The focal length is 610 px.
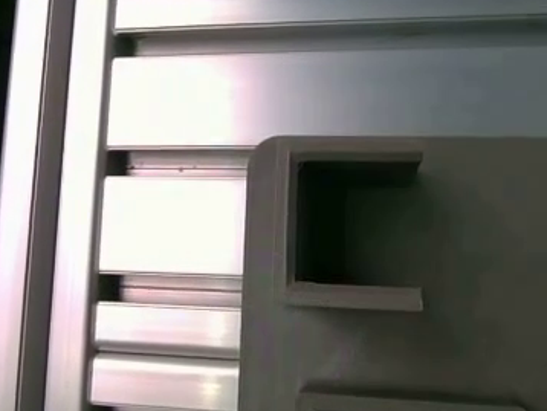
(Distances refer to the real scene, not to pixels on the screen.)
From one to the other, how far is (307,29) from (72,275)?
0.338ft

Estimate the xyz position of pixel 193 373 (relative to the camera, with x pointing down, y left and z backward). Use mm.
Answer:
(49, 23, -176)

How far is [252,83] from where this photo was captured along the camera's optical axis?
0.179 metres

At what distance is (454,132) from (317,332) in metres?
0.071

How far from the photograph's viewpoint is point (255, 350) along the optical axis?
146 millimetres

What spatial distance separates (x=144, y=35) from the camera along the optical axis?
187 mm

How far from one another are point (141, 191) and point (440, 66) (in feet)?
0.314

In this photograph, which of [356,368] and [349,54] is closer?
[356,368]

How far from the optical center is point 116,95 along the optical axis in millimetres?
183

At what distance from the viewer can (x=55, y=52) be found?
187 millimetres

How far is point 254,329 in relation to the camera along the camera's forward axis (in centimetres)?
14.6

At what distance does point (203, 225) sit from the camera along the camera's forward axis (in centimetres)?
17.8

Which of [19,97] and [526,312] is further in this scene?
[19,97]

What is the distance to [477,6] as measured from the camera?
0.580ft

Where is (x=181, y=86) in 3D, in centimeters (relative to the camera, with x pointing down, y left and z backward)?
(-3.6, 2.8, -18.1)

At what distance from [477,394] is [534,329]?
0.019m

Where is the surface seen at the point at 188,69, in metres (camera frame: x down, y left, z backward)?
(-0.041, 0.026, -0.181)

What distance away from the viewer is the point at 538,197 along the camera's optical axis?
13.7cm

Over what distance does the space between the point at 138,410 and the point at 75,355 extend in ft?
0.082

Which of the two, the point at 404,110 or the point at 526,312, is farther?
the point at 404,110

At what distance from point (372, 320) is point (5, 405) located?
4.59 inches
